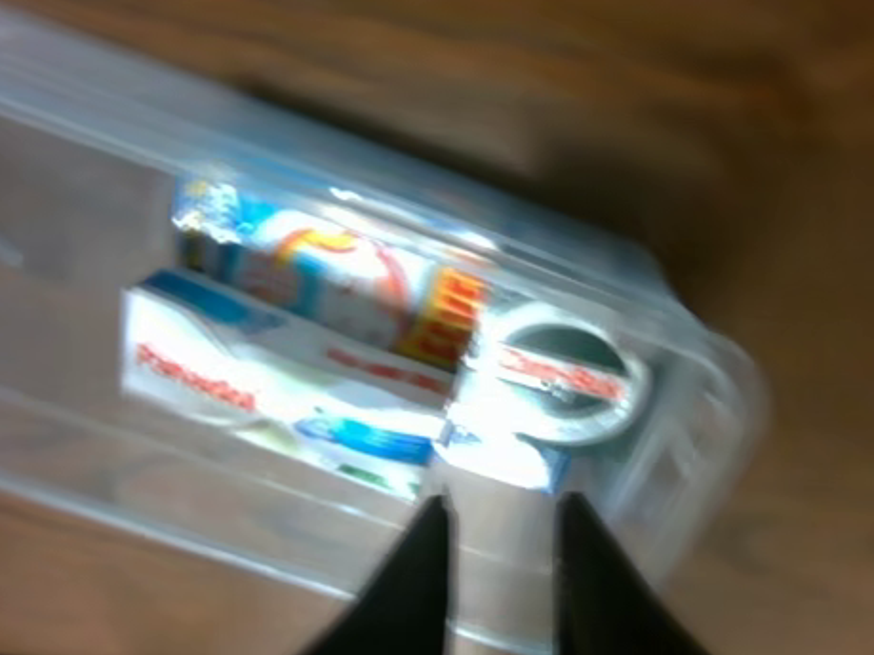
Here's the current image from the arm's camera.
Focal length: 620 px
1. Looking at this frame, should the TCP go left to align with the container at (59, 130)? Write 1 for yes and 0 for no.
1
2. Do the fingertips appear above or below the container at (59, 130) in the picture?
Below.
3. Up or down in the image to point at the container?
Up.
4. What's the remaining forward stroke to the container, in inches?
About 7 inches.
